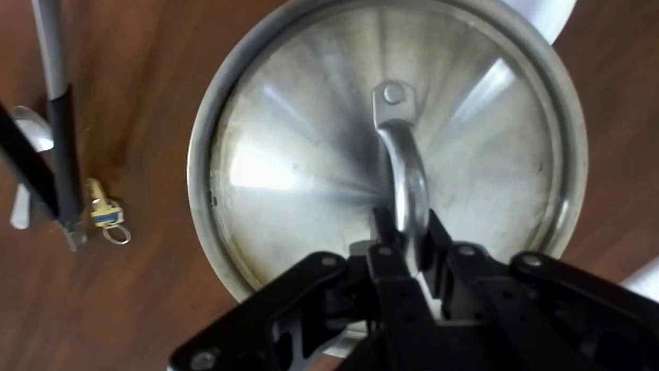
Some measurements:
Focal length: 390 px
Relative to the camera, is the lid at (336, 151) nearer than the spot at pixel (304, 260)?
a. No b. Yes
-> a
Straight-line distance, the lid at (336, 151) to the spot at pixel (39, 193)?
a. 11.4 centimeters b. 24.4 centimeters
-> b
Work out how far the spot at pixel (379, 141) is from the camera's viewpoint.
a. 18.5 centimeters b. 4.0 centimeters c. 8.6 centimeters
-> a
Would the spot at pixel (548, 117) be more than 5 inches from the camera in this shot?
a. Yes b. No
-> a
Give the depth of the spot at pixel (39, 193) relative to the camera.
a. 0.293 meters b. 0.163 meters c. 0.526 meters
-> a
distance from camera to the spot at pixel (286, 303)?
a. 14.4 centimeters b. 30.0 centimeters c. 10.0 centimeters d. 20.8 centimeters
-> c
